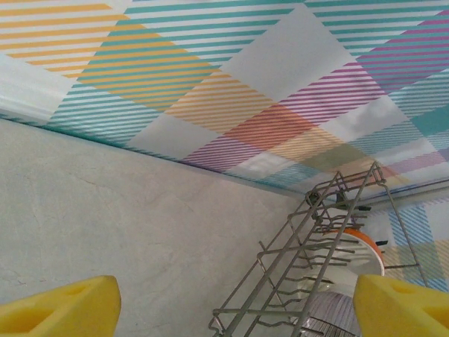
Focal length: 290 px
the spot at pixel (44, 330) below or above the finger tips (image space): below
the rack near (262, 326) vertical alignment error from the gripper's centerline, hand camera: 319 mm down
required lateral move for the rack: right
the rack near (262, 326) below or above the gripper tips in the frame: below
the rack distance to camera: 439 mm
